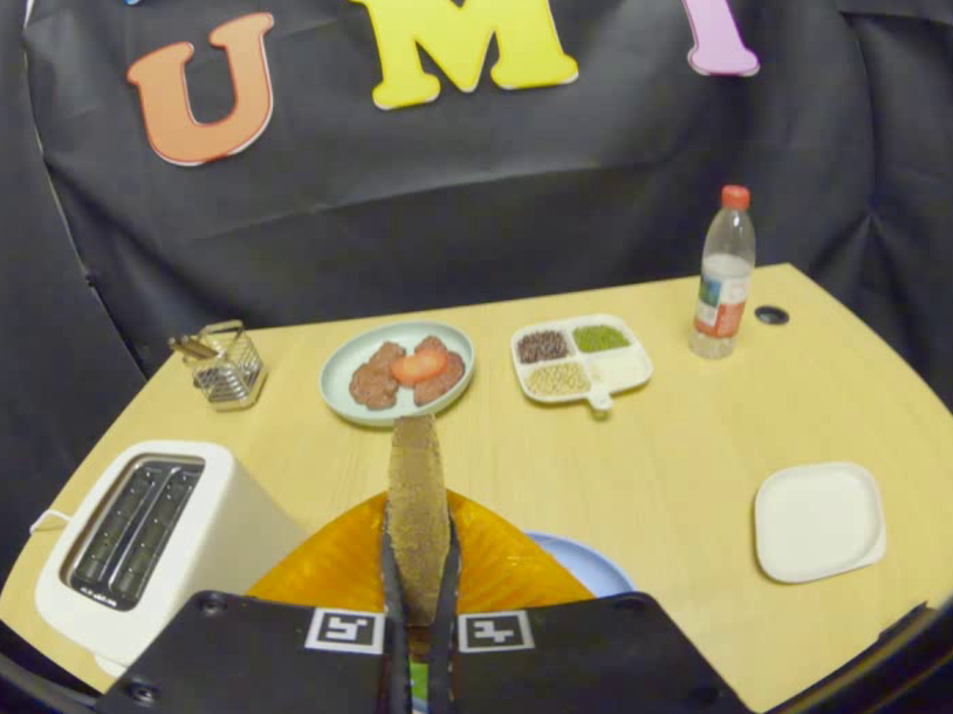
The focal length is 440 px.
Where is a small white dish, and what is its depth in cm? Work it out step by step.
Pixel: (409, 332)
Edge pixels: (321, 395), (474, 350)
Apparent span = √((474 - 321)² + (395 - 350)²) = 159 px
Actual span ≈ 20.5 cm
Distance = focal length · actual span / apparent span = 440 · 20.5 / 159 = 56.7 cm
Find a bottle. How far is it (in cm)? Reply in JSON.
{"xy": [727, 263], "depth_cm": 41.1}
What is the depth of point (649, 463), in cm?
36.0
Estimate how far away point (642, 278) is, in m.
0.794
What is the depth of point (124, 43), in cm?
55.6
